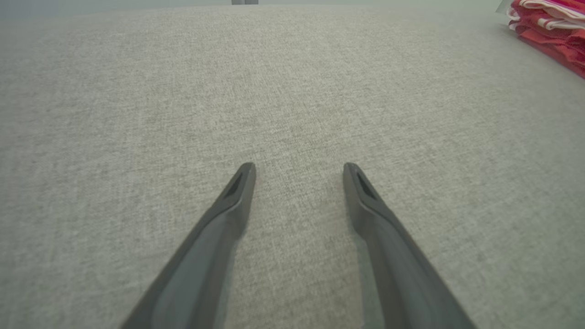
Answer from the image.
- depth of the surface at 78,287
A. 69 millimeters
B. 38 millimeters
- A. 69 millimeters
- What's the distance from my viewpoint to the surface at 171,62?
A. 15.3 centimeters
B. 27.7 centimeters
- A. 15.3 centimeters
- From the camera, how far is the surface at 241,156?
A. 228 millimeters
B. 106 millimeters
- B. 106 millimeters
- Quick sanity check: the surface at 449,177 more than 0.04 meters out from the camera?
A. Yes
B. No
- A. Yes
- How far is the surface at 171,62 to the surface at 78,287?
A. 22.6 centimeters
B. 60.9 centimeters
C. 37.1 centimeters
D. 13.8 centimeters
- D. 13.8 centimeters
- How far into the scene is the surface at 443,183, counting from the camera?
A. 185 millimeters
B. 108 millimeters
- B. 108 millimeters
